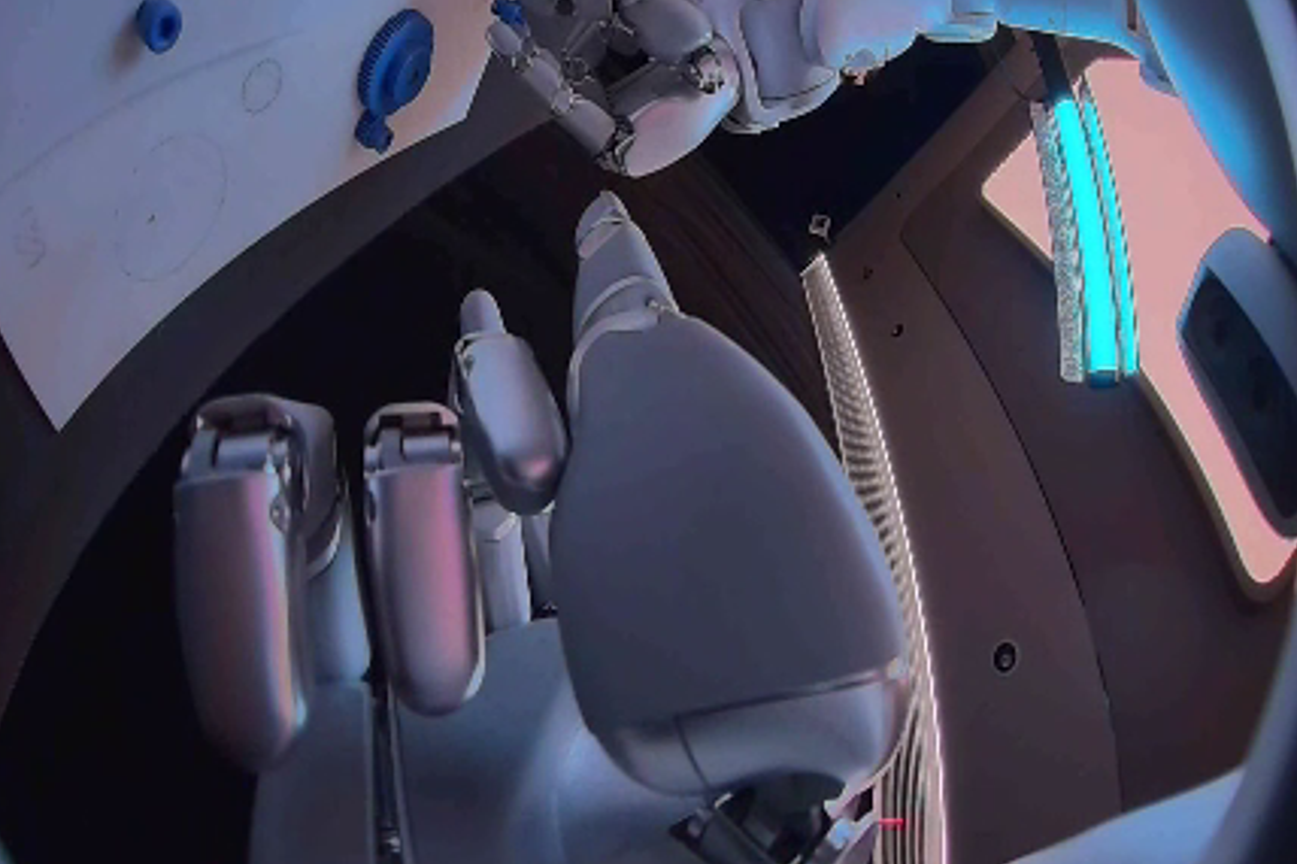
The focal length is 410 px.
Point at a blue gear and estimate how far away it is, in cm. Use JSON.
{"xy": [395, 65], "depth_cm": 20.8}
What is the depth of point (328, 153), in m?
0.221
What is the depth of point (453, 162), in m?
0.445
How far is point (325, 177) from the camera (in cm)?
23.2
